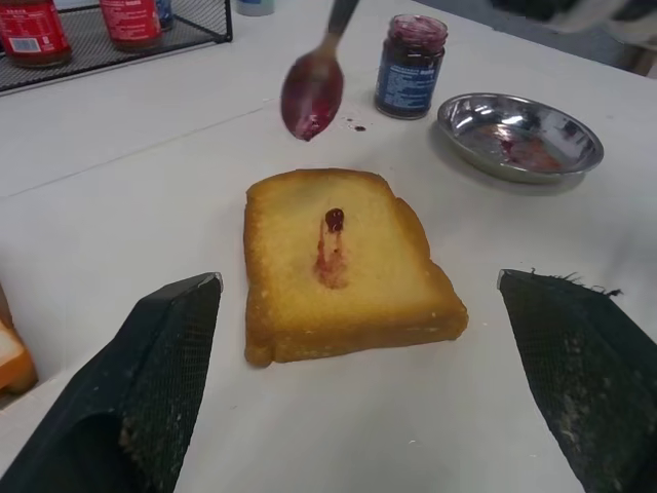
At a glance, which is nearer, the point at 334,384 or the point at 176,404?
the point at 176,404

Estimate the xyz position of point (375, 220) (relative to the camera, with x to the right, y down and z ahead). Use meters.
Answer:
(0.031, -0.019, 0.257)

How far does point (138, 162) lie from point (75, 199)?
0.174 ft

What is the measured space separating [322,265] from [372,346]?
0.052 m

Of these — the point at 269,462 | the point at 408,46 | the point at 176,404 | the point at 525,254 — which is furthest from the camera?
the point at 408,46

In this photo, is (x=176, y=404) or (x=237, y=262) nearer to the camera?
(x=176, y=404)

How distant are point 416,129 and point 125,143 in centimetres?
25.4

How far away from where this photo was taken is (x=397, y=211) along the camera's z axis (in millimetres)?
264

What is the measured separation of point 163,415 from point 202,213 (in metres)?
0.213

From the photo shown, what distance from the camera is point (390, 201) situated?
0.888 ft

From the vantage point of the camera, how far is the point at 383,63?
378 millimetres

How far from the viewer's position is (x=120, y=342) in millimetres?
65

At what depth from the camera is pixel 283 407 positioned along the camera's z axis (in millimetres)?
183

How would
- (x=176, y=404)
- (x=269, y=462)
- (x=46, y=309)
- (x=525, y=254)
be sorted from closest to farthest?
(x=176, y=404)
(x=269, y=462)
(x=46, y=309)
(x=525, y=254)

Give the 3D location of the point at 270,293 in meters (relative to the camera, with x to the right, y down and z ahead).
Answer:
(-0.029, 0.022, 0.212)

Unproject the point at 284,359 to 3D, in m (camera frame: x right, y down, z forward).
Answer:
(-0.020, 0.053, 0.198)

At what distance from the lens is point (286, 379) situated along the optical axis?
193 mm

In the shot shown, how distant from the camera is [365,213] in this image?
0.262 metres

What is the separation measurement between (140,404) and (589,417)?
0.073m

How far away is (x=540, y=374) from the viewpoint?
0.273 feet

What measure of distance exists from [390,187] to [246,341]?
0.151 metres

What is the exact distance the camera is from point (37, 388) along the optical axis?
0.575 ft

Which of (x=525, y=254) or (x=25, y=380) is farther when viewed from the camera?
(x=525, y=254)
